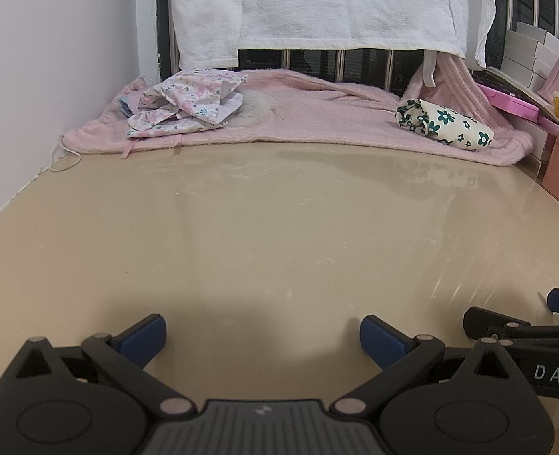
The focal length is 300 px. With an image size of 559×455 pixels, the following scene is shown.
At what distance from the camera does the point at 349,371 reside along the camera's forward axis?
0.460ft

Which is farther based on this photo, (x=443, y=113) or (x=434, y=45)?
(x=434, y=45)

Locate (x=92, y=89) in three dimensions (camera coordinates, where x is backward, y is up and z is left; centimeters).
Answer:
(-46.3, 28.3, 36.3)

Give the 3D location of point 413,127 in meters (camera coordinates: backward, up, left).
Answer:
(-0.476, 0.181, -0.238)

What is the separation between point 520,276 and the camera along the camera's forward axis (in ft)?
0.69

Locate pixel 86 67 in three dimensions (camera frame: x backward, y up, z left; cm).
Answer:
(-42.7, 31.6, 36.3)

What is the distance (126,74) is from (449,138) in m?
0.71

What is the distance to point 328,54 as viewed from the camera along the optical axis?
634 millimetres

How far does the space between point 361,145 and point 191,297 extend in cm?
34.1

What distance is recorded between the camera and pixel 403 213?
0.28m

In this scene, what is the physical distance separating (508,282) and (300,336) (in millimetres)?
196

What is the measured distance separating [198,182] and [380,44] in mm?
518

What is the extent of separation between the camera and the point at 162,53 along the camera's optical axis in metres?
0.64

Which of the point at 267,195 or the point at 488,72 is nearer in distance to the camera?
the point at 267,195

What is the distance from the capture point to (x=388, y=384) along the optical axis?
67 mm

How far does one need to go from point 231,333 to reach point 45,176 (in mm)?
365

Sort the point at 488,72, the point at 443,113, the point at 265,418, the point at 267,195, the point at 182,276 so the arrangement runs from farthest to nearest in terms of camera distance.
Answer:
the point at 488,72 → the point at 443,113 → the point at 267,195 → the point at 182,276 → the point at 265,418

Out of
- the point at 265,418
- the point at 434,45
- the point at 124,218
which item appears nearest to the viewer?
the point at 265,418

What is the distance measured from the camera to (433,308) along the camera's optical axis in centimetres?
17.9

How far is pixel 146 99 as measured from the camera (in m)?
0.39

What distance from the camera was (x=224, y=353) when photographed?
145 mm

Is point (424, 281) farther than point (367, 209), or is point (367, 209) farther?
point (367, 209)

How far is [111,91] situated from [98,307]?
57.7 cm
